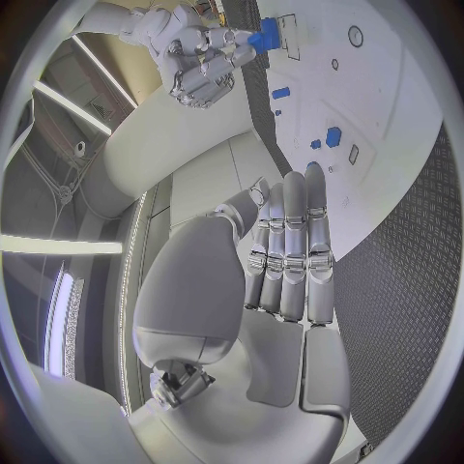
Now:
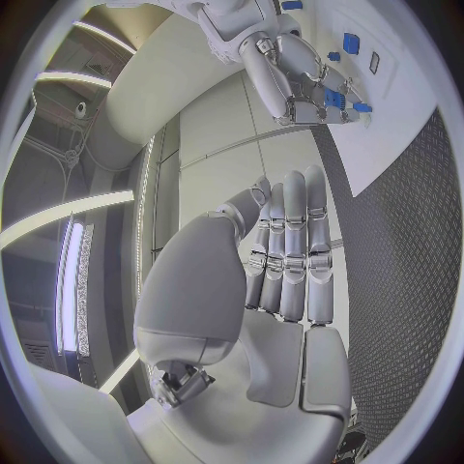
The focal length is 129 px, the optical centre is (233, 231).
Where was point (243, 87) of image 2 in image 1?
[230, 153]
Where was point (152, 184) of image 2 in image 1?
[141, 238]
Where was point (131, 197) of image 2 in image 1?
[119, 250]
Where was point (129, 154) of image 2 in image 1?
[120, 204]
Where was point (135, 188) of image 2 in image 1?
[124, 240]
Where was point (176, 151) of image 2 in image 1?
[167, 208]
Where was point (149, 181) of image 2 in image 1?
[138, 234]
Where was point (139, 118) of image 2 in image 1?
[134, 172]
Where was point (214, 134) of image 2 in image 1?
[203, 197]
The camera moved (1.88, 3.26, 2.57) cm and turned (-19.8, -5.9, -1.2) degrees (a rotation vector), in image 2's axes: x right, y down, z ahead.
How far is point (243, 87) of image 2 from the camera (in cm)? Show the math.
Match in image 1: (230, 153)
Lens distortion: too large to triangulate
Depth by eye: about 101.6 cm
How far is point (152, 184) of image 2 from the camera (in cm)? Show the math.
Match in image 1: (141, 238)
Lens distortion: too large to triangulate
Depth by eye: about 139.5 cm
